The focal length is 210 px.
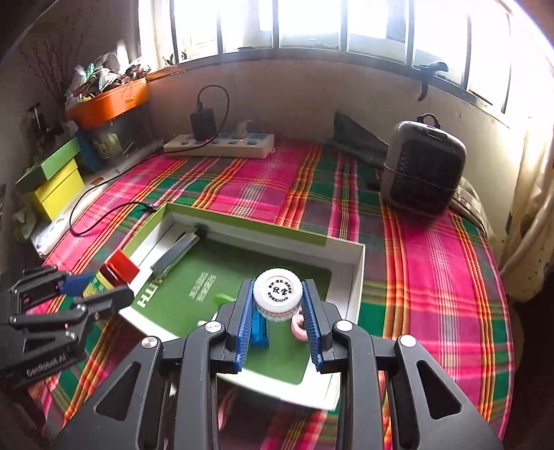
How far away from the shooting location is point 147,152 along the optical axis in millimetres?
480

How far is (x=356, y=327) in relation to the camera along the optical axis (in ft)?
0.249

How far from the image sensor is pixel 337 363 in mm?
65

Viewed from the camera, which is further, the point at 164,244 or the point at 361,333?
the point at 164,244

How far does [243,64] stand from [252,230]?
39.6cm

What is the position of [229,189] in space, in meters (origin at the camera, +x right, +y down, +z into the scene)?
(-0.070, -0.065, 0.311)

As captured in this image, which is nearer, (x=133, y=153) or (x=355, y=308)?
(x=355, y=308)

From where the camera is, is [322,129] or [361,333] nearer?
[361,333]

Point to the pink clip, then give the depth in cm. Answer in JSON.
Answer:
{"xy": [298, 327], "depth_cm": 15.7}

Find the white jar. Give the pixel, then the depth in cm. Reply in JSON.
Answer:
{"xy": [277, 293], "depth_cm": 10.9}

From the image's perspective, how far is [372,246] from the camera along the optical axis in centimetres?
23.7

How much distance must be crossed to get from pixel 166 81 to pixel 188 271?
0.536 meters

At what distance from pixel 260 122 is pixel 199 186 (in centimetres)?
23.6

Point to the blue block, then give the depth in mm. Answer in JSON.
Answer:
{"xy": [259, 329], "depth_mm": 152}

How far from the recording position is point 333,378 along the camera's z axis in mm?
139

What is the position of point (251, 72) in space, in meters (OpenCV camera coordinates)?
(-0.052, -0.353, 0.369)

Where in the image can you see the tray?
(357,270)

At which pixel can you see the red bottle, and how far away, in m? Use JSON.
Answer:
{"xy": [119, 267], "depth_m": 0.131}

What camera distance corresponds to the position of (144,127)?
0.496 meters

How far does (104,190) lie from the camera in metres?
0.359

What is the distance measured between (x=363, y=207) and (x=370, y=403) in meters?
0.279

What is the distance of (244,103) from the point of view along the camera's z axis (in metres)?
0.425
